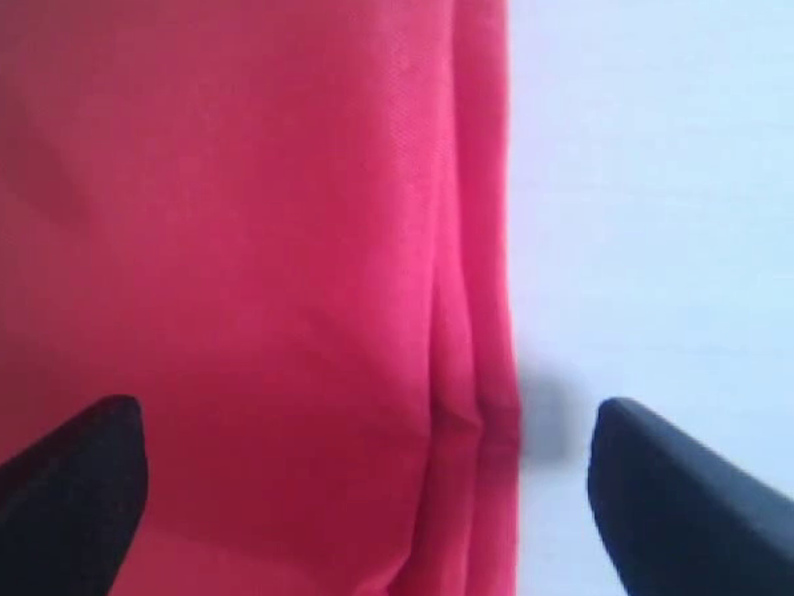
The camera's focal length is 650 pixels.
TCP aim correction toward the red cloth at (225, 181) (metres; positive means left and up): [0.029, 0.044]
